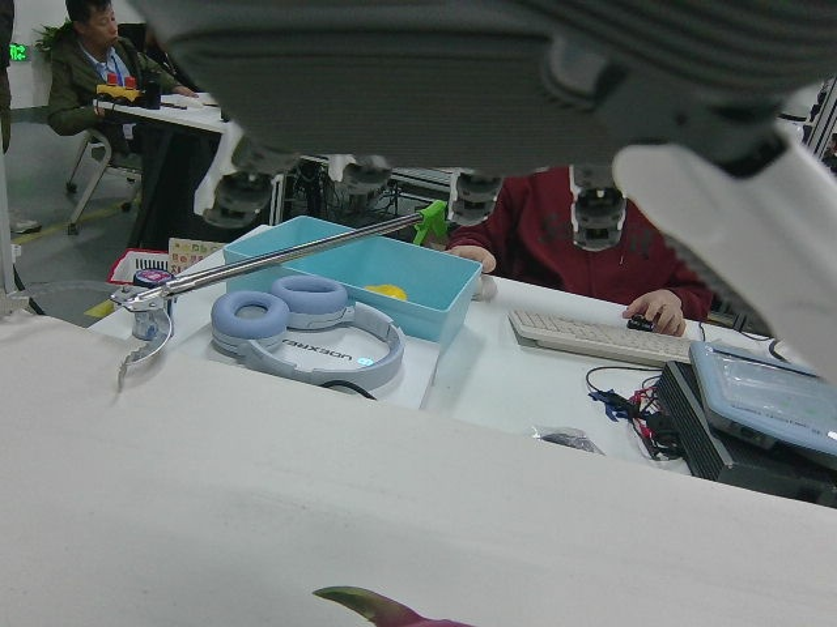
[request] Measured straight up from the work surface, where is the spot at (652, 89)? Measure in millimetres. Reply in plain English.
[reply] Its height is 311 millimetres.
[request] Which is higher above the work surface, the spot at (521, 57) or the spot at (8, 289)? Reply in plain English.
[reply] The spot at (521, 57) is higher.
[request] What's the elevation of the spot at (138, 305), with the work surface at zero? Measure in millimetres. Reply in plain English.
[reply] Its height is 31 millimetres.
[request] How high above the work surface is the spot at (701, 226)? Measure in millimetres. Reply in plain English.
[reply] It's 296 millimetres up.
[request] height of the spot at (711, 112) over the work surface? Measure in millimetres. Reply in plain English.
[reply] It's 310 millimetres up.
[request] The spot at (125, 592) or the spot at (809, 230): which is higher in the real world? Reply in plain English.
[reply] The spot at (809, 230) is higher.
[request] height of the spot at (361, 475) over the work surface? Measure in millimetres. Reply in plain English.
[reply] Its height is 0 millimetres.
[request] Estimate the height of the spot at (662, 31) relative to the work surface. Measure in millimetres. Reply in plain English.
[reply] It's 317 millimetres up.
